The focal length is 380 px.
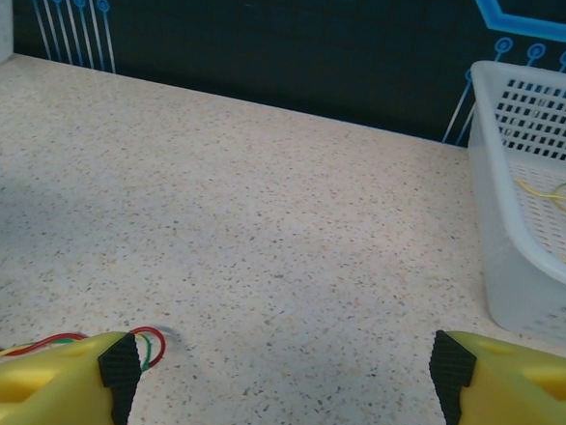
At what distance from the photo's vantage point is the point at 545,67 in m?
0.45

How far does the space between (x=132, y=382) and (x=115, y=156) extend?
36.0cm

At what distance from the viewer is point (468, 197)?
16.55 inches

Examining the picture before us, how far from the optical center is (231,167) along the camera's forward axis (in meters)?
0.41

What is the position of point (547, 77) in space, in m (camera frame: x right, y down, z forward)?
(0.306, -0.156, 0.437)

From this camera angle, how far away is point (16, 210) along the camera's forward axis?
333 mm

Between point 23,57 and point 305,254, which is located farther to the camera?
point 23,57

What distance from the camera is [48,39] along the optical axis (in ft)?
1.85

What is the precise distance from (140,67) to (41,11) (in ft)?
0.52

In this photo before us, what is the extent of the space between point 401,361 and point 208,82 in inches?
17.96

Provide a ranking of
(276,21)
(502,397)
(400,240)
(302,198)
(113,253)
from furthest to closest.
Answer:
1. (276,21)
2. (302,198)
3. (400,240)
4. (113,253)
5. (502,397)

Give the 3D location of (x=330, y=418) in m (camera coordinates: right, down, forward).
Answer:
(0.030, 0.128, 0.235)

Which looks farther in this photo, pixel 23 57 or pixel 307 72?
pixel 23 57

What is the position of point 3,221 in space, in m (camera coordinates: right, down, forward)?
(-0.242, 0.008, 0.322)

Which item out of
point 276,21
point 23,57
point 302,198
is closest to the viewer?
point 302,198

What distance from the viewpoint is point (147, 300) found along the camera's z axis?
11.09 inches

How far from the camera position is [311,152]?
0.45 meters

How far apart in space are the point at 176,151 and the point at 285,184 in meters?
0.13

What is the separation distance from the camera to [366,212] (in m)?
0.38

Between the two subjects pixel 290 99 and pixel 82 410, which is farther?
pixel 290 99

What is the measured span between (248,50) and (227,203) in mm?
254

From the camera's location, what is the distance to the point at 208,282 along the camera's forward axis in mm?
300

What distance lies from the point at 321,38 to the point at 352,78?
0.218 ft
